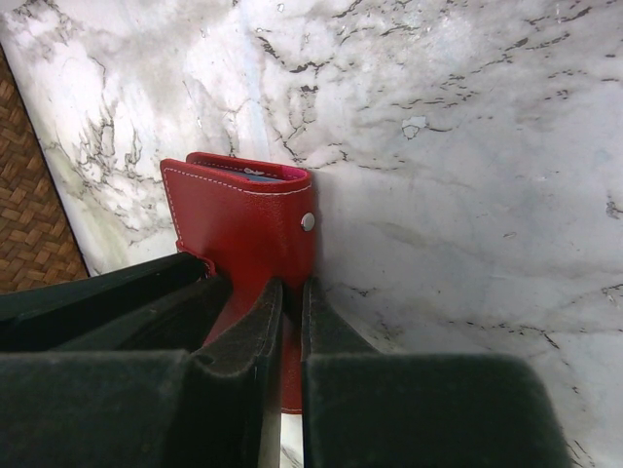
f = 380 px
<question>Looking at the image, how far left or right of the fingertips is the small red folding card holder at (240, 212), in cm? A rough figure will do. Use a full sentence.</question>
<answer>To line the gripper up with the small red folding card holder at (240, 212), it needs to move 2 cm left.</answer>
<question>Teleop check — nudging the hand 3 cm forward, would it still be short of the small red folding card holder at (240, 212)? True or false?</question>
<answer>false</answer>
